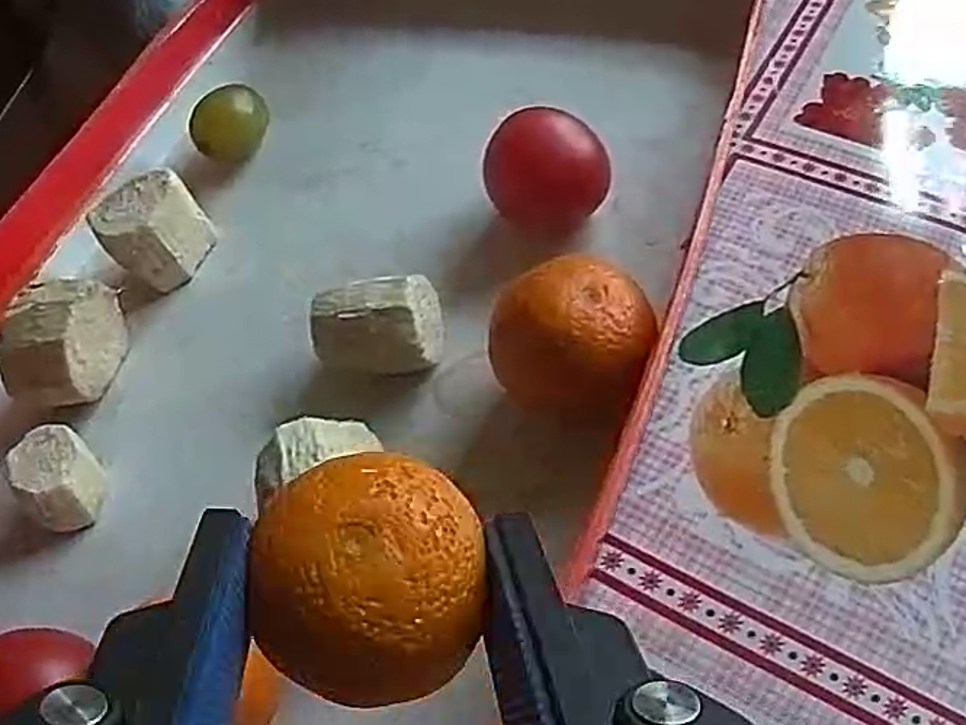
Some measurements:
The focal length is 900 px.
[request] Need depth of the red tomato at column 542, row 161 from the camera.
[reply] Maybe 21.9 centimetres.
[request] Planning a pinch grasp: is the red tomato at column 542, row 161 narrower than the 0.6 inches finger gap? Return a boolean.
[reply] false
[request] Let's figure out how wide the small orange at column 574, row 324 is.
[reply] It measures about 3.4 centimetres.
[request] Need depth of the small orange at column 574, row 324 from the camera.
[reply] I'd estimate 17.6 centimetres.
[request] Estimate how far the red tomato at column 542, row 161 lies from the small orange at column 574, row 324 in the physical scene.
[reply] I'd say 5.8 centimetres.
